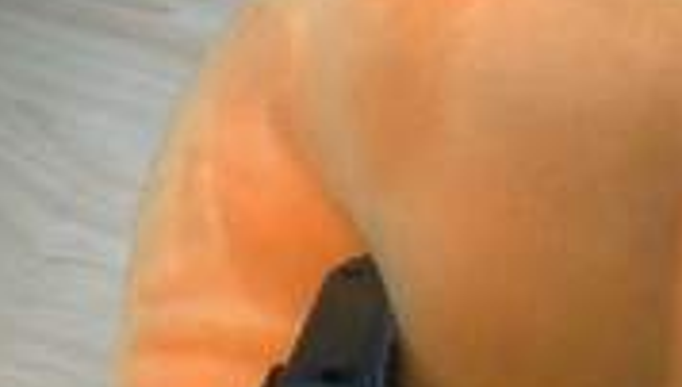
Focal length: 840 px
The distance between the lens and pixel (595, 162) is 81 millimetres.
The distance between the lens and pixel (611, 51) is 82 millimetres.
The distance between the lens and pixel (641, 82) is 81 millimetres.
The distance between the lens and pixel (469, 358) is 82 millimetres.
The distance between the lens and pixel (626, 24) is 83 millimetres.
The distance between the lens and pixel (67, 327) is 259 millimetres.
